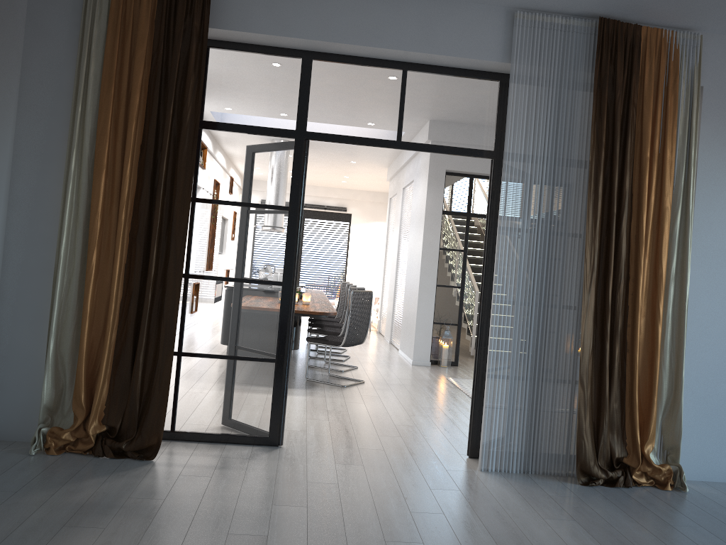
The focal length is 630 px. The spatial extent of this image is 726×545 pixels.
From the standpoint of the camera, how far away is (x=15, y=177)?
3.92 meters

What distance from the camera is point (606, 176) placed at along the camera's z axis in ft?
13.6

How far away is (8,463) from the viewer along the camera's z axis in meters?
3.49

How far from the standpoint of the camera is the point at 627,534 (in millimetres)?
3240

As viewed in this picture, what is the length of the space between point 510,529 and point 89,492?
7.02ft

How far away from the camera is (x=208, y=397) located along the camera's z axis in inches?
166

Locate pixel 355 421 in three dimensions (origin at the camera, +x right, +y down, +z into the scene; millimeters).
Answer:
(-61, 1351, 5126)

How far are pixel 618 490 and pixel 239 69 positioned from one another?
145 inches

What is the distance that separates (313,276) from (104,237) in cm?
1315

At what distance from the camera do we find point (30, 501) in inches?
119

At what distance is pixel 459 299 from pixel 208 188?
208 inches

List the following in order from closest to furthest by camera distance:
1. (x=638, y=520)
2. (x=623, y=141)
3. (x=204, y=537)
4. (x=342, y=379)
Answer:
(x=204, y=537) < (x=638, y=520) < (x=623, y=141) < (x=342, y=379)

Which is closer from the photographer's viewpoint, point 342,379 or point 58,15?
point 58,15

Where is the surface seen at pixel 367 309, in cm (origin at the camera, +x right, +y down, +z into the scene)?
(5, 58, 689)

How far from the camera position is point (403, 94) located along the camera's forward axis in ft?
14.3

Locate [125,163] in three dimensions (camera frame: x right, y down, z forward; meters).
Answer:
(-1.46, -0.57, 3.86)

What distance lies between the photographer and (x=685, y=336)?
422cm

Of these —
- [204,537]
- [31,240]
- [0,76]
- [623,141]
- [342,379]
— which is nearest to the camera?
[204,537]

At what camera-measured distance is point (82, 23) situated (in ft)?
12.9

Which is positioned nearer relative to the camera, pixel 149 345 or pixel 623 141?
pixel 149 345

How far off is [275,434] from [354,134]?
2115 millimetres

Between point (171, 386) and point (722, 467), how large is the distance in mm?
3794

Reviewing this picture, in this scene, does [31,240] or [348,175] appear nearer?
[31,240]
